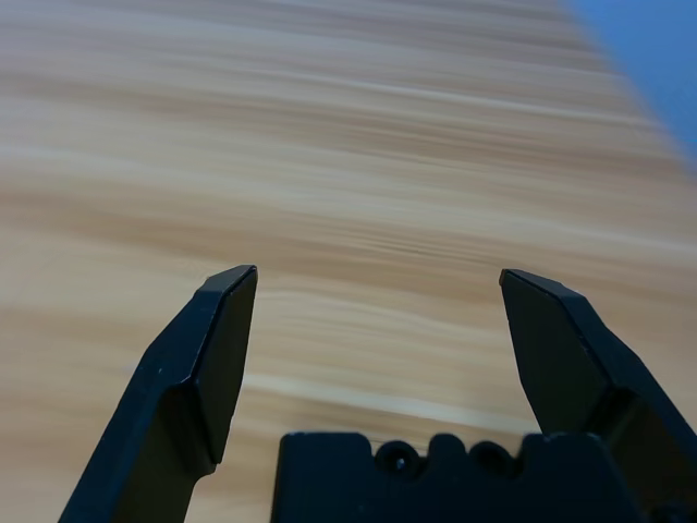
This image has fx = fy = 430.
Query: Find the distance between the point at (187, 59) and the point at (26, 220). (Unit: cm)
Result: 28
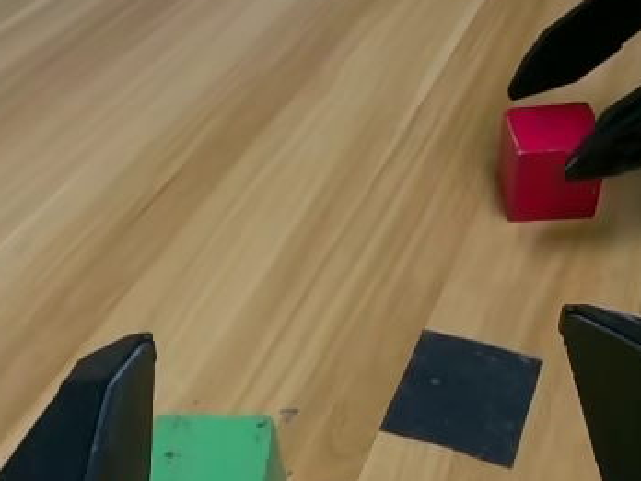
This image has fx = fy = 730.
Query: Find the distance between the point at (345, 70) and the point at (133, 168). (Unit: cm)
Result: 15
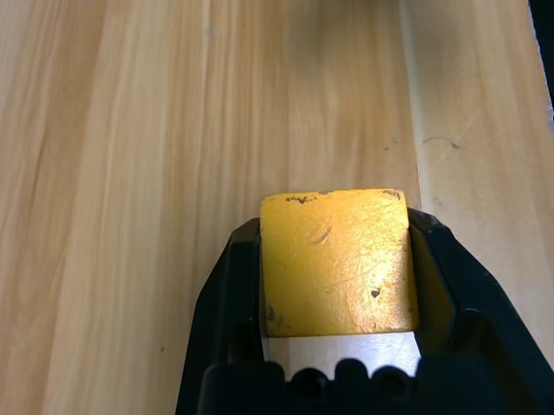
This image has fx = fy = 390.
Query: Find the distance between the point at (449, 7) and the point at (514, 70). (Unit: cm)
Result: 6
